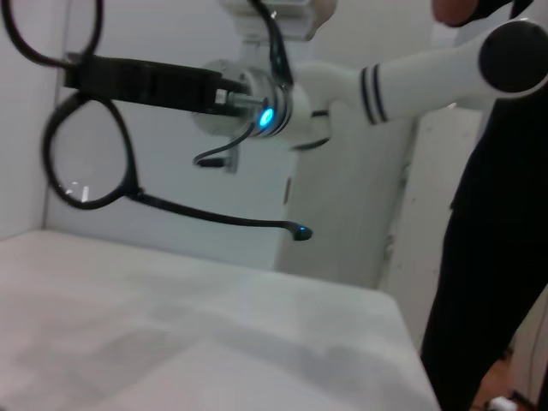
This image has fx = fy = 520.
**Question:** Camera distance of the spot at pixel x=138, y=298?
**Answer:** 64.0 centimeters

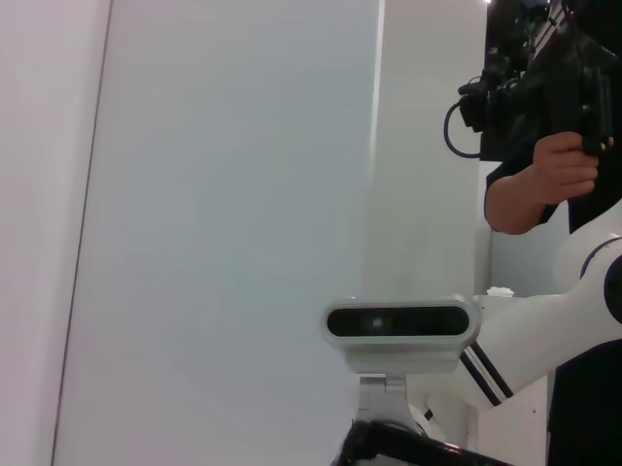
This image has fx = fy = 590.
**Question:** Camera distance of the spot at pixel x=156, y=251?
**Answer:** 80.4 centimeters

